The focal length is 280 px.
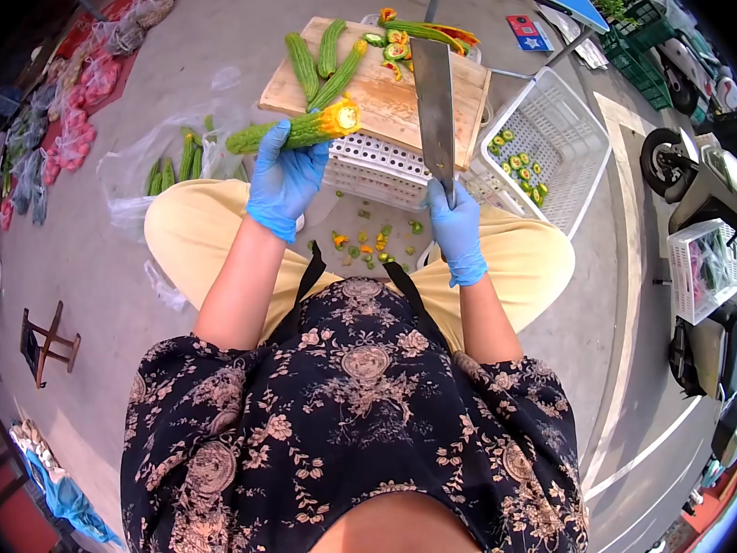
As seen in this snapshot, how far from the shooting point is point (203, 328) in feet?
1.021

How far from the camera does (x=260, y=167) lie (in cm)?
26.4

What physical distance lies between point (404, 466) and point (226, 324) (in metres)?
0.256

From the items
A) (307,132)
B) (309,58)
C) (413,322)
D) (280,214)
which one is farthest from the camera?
(309,58)

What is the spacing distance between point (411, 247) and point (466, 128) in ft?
1.411

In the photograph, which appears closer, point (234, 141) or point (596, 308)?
point (234, 141)

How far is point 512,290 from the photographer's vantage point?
0.413m

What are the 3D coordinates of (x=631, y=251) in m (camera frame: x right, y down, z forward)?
(1.309, -0.158, 0.949)

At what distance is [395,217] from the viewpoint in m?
0.917

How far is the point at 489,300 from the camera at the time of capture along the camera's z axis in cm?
34.2

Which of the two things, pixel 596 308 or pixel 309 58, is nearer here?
pixel 309 58

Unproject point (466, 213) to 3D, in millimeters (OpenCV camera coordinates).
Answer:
(120, -79, 329)

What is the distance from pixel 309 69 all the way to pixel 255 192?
0.437 m

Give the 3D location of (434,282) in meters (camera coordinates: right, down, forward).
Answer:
(0.119, 0.011, 0.504)

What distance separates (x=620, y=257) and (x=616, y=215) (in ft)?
0.662

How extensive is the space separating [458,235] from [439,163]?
0.091 m

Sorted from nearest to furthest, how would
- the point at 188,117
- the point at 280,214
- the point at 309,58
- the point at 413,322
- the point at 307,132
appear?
the point at 307,132
the point at 280,214
the point at 413,322
the point at 309,58
the point at 188,117

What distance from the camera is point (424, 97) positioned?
274 mm

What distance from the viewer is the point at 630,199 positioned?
938 millimetres

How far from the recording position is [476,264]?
0.339m

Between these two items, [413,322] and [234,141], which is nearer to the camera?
[234,141]

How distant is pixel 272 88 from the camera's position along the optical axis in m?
0.547

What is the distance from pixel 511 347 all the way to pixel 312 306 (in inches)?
11.09
